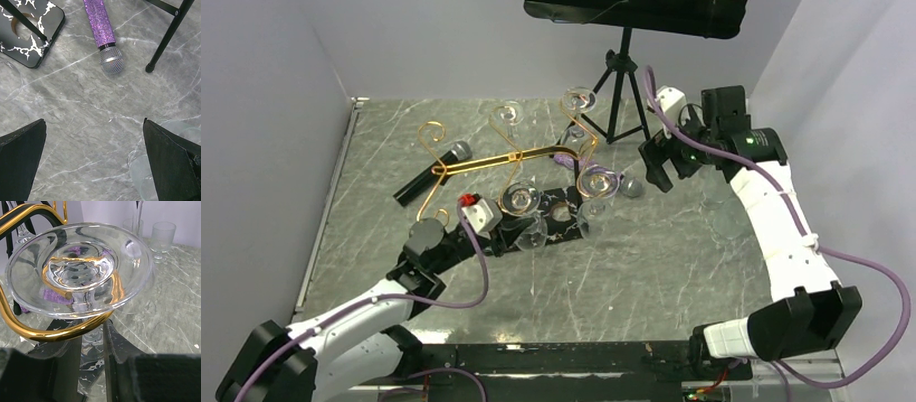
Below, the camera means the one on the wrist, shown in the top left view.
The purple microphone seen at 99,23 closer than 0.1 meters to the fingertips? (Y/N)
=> N
